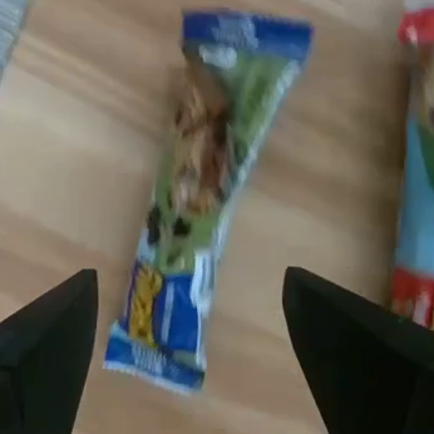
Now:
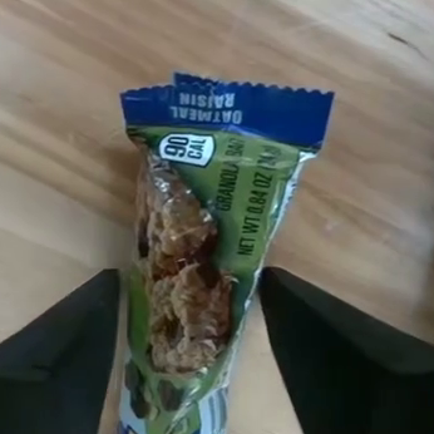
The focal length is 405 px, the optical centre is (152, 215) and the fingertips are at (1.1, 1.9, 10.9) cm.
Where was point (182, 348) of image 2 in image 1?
[194, 190]
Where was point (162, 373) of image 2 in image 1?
[175, 208]
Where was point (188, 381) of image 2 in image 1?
[195, 219]
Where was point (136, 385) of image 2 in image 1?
[154, 222]
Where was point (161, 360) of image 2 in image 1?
[177, 197]
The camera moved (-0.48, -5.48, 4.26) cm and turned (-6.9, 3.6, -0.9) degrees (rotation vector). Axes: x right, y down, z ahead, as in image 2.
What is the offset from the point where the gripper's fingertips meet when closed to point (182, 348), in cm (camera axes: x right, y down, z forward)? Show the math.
Match in image 1: (194, 190)
Lens distortion: small
With the camera's turn undone = (194, 190) rotated by (6.9, -3.6, 0.9) degrees = (170, 141)
Shift in y = 141 - 348 = -207 px
Pixels from centre = 141 - 215 = -74 px
Depth = (focal length * move down - pixels from centre * move ahead) / shift = (405 * (-5.48) - (-74) * 4.26) / (-207) = (-2219.4 - (-315.24)) / (-207) = -1904.16 / (-207) = 9.2 cm
Right of the camera = (x - centre x) * depth / focal length = (182 - 152) * 9.2 / 405 = 0.7 cm
Down from the camera = (y - centre y) * depth / focal length = (348 - 215) * 9.2 / 405 = 3.0 cm
From the fingertips = (right, down, depth) - fingertips = (0.7, 3.0, 9.2) - (1.1, 1.9, 10.9) = (-0.4, 1.1, -1.7) cm
Between the fingers? yes
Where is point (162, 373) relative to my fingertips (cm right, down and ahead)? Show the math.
Match in image 1: (175, 208)
Lens distortion: small
With the camera's turn undone = (175, 208) rotated by (6.9, -3.6, 0.9) degrees = (150, 159)
Shift in y = 159 - 373 = -214 px
Pixels from centre = 159 - 215 = -56 px
Depth = (focal length * move down - pixels from centre * move ahead) / shift = (405 * (-5.48) - (-56) * 4.26) / (-214) = (-2219.4 - (-238.56)) / (-214) = -1980.84 / (-214) = 9.3 cm
Right of the camera = (x - centre x) * depth / focal length = (162 - 152) * 9.3 / 405 = 0.2 cm
Down from the camera = (y - centre y) * depth / focal length = (373 - 215) * 9.3 / 405 = 3.6 cm
From the fingertips = (right, down, depth) - fingertips = (0.2, 3.6, 9.3) - (1.1, 1.9, 10.9) = (-0.9, 1.7, -1.6) cm
Between the fingers? maybe
